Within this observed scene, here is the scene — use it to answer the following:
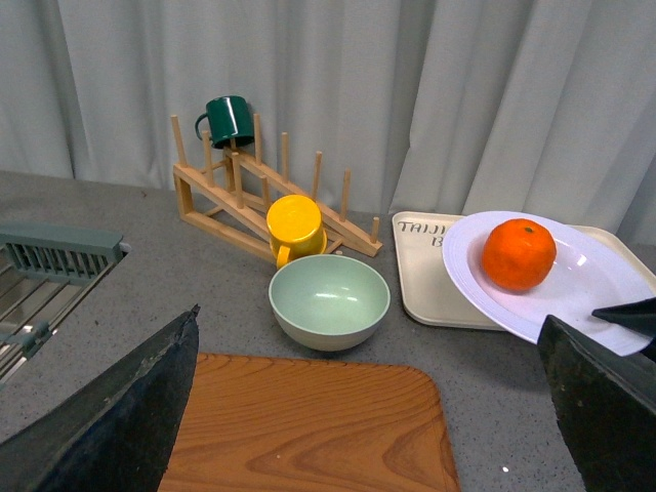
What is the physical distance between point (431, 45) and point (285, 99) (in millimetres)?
241

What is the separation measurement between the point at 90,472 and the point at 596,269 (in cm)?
56.8

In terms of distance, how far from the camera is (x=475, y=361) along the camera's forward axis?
0.466 metres

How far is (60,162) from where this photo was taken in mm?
796

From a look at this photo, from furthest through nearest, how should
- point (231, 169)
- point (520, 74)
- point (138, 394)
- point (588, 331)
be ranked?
point (231, 169)
point (520, 74)
point (588, 331)
point (138, 394)

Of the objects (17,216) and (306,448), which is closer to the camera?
(306,448)

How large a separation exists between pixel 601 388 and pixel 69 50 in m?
0.821

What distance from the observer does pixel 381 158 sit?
68.1 centimetres

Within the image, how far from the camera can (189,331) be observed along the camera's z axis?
0.092m

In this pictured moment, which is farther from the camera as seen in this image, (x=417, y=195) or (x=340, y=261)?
(x=417, y=195)

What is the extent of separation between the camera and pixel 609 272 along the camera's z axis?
0.487m

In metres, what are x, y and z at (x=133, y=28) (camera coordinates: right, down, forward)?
(-0.310, -0.359, 0.648)

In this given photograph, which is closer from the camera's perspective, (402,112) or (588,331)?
(588,331)

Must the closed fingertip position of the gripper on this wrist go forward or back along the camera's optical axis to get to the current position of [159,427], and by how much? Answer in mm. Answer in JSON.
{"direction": "back", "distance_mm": 21}

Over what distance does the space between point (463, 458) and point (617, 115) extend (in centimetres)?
55.2

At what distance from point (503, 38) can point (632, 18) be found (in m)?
0.158

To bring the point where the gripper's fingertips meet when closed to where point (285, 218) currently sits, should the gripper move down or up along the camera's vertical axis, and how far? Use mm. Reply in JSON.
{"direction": "up", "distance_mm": 60}

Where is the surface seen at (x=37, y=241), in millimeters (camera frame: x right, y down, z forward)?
(-447, -17, 623)

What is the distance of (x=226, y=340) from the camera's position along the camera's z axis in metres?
0.469

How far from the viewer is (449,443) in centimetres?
36.8

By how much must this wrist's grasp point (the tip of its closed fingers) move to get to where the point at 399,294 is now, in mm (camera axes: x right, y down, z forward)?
(87, 39, 458)

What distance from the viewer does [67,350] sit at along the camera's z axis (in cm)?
44.7

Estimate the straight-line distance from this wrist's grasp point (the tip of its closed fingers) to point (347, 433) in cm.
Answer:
30.4

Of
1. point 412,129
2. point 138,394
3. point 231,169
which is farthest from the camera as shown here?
point 231,169

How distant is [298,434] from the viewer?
36.5 cm

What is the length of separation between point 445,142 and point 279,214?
31.7 centimetres

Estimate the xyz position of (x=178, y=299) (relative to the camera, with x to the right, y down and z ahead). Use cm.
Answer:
(-19.2, 6.1, 52.6)
